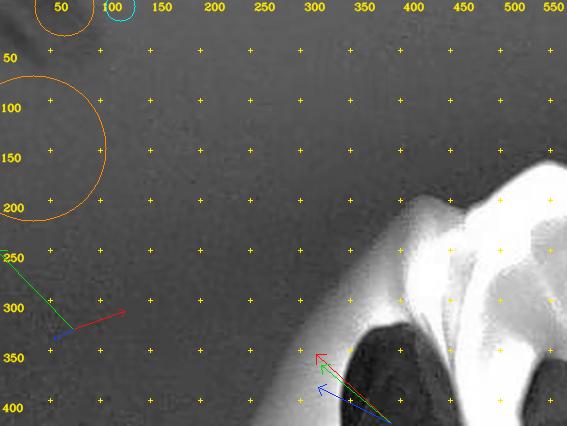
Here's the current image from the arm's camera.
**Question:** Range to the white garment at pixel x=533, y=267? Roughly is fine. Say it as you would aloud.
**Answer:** Four inches

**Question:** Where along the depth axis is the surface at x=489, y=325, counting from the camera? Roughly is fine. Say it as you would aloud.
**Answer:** Three inches

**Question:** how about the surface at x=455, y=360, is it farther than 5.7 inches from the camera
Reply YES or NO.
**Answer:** NO

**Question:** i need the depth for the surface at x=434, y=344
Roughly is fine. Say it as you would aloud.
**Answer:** Three inches

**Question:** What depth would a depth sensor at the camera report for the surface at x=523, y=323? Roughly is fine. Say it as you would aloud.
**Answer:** Three inches

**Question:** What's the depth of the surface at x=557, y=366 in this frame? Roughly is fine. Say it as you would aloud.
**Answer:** Three inches

